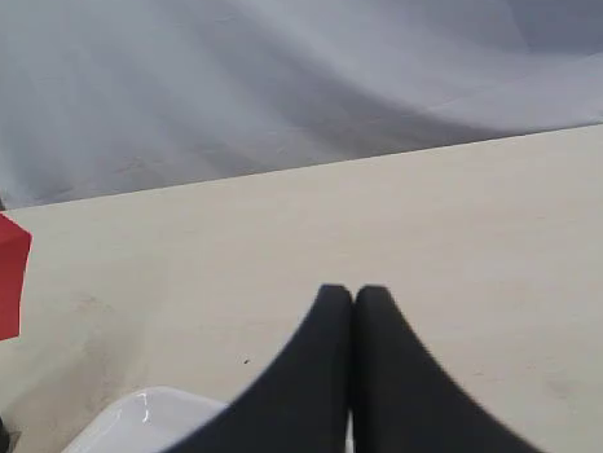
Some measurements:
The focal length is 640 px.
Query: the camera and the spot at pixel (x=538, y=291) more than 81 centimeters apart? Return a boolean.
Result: false
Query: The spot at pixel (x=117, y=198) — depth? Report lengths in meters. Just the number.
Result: 0.742
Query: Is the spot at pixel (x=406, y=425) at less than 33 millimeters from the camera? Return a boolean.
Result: false
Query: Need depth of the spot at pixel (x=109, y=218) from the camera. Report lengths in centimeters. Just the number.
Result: 70.2
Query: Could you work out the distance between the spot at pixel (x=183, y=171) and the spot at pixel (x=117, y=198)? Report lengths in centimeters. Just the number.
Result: 46.9
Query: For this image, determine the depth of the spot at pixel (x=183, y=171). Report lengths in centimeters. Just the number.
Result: 120.6
